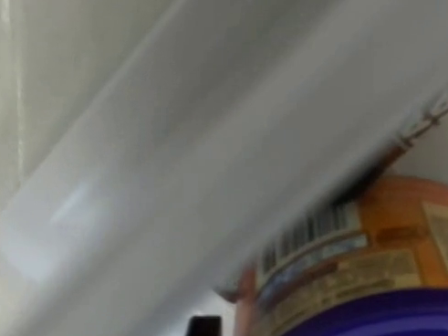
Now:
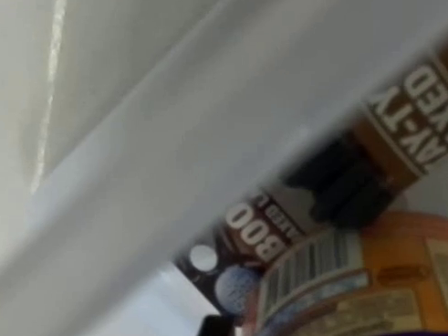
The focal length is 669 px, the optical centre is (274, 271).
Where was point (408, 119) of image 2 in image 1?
moved
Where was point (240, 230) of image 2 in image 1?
moved
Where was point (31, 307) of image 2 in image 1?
out of view
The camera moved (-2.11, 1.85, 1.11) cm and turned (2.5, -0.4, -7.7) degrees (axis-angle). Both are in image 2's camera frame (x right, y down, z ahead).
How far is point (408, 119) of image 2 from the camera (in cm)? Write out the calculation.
Same point in image 1: it moved, so can't triangulate
Depth by eye ≈ 15.1 cm
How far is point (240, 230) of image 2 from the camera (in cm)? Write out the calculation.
Same point in image 1: it moved, so can't triangulate
Depth by eye ≈ 18.7 cm
